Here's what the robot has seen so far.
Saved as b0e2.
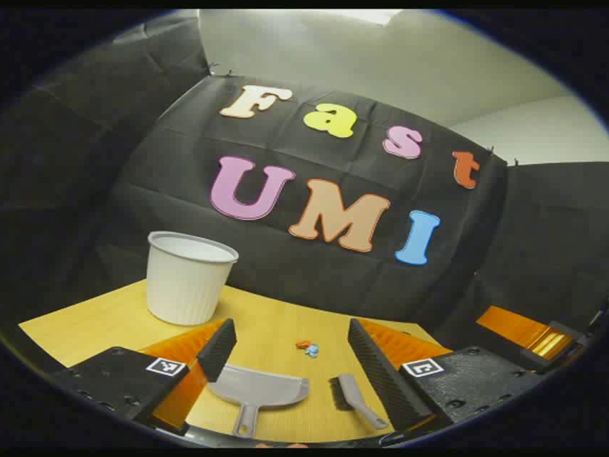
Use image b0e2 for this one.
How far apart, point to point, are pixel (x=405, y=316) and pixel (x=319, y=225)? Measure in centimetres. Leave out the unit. 49.6
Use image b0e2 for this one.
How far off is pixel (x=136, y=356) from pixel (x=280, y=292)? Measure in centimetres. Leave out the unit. 67.9
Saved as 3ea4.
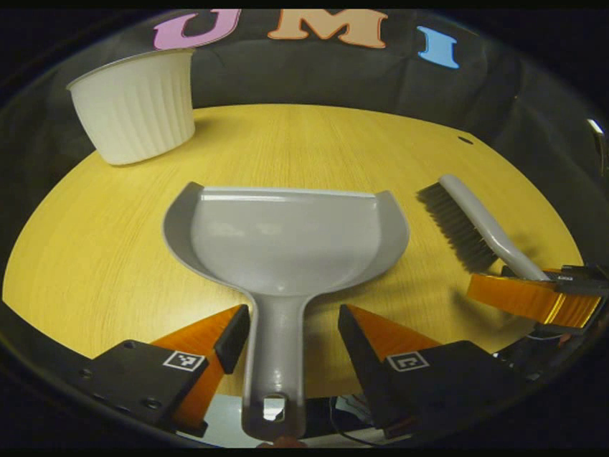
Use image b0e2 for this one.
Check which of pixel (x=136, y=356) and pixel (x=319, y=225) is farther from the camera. pixel (x=319, y=225)
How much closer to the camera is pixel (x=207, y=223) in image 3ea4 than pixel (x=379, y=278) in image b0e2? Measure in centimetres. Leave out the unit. 55.0
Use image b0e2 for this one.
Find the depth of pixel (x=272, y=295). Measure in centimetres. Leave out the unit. 70.9
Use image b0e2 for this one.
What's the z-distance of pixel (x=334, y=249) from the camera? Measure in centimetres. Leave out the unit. 72.5
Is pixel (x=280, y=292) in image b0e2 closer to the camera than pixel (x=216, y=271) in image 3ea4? No.
